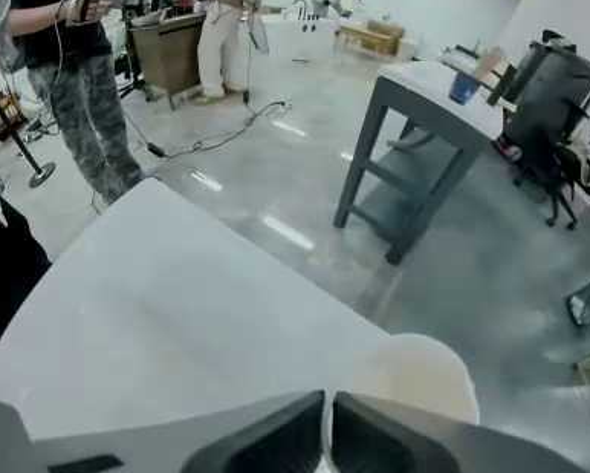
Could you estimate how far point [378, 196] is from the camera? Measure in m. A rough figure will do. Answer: Roughly 1.1 metres.
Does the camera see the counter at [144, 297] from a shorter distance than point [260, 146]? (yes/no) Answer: yes
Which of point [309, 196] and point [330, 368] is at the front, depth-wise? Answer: Point [330, 368] is nearer.
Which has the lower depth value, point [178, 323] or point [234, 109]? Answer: Point [178, 323], it seems.
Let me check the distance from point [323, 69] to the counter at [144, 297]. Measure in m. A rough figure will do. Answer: Just about 3.6 metres.
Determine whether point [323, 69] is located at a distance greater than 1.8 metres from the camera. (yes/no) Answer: yes
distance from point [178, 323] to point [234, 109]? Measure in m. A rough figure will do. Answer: About 2.2 metres.
